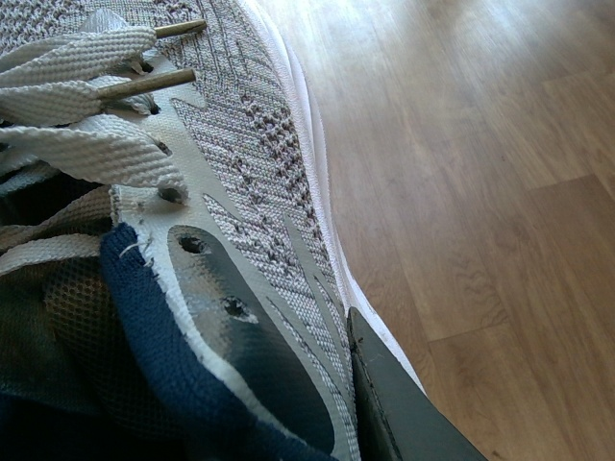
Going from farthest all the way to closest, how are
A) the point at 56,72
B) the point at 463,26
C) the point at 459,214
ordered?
the point at 463,26, the point at 459,214, the point at 56,72

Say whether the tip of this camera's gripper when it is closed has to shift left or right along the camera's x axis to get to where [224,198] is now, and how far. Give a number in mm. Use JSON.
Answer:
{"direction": "left", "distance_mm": 26}

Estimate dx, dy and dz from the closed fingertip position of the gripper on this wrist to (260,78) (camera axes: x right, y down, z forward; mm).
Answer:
(-22, -69, 14)

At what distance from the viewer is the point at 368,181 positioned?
608 millimetres

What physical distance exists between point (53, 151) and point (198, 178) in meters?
0.027

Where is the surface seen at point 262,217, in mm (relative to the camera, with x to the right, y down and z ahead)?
(-10, -4, 85)

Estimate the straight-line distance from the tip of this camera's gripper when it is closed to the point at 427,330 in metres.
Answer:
0.438

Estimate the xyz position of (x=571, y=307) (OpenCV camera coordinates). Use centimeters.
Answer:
(34.4, 9.5, 49.5)

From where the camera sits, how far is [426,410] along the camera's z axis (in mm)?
67

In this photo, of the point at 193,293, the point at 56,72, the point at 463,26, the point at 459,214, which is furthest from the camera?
the point at 463,26

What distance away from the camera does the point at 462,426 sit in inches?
17.46

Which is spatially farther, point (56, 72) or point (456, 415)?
point (456, 415)

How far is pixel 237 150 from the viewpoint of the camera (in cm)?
9.3

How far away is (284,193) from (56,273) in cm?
5.3

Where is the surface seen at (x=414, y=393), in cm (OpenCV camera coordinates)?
(2.0, 2.9, 7.0)

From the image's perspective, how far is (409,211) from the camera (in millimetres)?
581

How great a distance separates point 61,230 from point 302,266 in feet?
0.167

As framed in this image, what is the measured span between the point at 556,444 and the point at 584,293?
19.6 cm

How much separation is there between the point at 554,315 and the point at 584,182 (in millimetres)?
226

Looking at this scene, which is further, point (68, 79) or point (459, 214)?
point (459, 214)

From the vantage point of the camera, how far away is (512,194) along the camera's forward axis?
0.578m

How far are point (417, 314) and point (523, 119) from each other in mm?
389

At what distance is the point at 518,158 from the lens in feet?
1.981

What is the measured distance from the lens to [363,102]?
680 mm

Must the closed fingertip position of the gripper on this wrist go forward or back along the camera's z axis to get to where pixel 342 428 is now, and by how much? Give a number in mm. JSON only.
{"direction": "back", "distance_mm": 33}

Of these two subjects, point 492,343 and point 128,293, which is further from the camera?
point 492,343

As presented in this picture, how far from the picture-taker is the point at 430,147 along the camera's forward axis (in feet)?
2.053
